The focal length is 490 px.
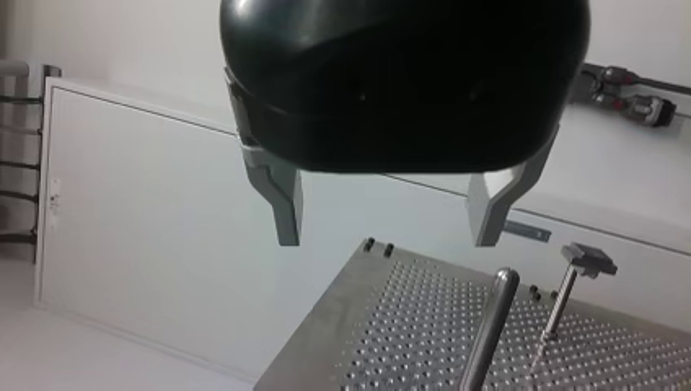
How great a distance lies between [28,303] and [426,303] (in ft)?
4.701

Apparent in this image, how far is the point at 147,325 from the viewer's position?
1433mm

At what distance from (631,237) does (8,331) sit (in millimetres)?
1617

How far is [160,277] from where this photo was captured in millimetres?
1391

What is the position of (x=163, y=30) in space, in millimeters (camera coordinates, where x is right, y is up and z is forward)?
(-558, 539, 1481)

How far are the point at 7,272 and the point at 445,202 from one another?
146.9cm

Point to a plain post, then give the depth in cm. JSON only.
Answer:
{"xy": [489, 325], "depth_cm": 24.4}

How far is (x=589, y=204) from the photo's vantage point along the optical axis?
132.7 cm

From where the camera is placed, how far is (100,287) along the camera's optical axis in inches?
56.81

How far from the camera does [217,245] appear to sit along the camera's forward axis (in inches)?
52.31

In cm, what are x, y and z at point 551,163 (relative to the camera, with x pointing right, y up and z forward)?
(53.4, 12.6, 132.4)

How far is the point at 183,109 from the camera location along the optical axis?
1313 millimetres

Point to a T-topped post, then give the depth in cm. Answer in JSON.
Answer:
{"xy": [589, 259], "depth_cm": 49.3}

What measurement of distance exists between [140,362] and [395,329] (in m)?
1.123

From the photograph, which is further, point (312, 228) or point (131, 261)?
point (131, 261)

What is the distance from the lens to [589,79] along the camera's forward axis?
1.223 meters

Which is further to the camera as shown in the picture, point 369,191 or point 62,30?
point 62,30

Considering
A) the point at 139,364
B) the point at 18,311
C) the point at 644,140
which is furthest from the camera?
the point at 18,311

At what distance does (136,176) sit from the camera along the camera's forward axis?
133.9cm
